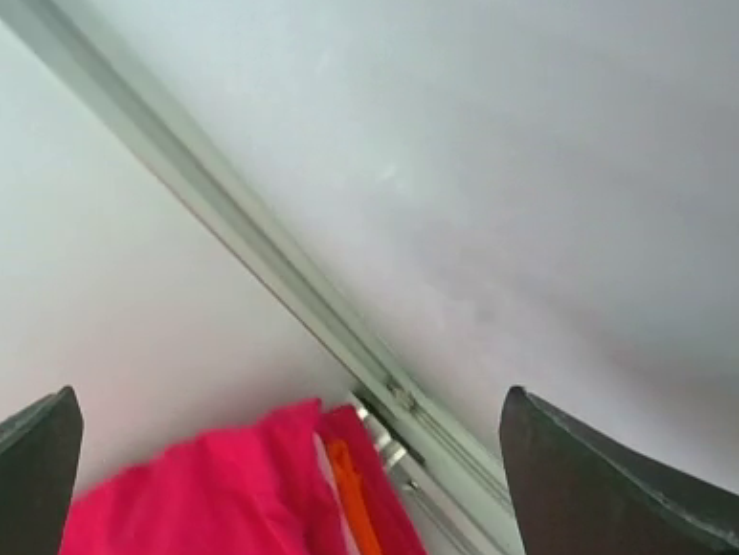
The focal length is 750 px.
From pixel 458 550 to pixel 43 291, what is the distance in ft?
0.921

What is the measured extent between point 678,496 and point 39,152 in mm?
317

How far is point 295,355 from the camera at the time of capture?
0.501 meters

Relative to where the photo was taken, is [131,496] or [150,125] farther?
[131,496]

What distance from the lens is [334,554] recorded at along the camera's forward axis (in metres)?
0.382

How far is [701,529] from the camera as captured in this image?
0.276 feet

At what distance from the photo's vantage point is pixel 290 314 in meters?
0.482

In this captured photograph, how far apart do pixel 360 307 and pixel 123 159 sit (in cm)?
15.4

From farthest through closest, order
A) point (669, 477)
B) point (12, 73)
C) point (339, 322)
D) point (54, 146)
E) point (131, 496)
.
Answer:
point (339, 322), point (131, 496), point (54, 146), point (12, 73), point (669, 477)

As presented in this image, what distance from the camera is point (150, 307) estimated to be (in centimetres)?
41.4

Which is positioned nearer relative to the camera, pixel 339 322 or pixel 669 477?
pixel 669 477

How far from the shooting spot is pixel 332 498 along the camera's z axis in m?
0.409

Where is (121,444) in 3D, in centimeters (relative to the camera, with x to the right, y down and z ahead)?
(-15.5, 10.4, 45.1)

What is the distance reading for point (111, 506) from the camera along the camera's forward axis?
430 millimetres

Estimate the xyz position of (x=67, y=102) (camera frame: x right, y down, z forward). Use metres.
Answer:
(-0.137, -0.080, 0.332)

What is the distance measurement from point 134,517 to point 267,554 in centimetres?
9.3

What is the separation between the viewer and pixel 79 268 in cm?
37.6

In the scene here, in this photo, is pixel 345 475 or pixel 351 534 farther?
pixel 345 475

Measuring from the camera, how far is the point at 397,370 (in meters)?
0.523

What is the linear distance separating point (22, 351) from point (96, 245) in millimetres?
70

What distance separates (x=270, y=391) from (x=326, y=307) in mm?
82

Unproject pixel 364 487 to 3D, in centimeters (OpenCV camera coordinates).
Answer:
(-0.3, 12.5, 44.2)

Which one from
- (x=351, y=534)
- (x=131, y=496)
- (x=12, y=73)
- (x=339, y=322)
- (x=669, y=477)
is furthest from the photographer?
(x=339, y=322)
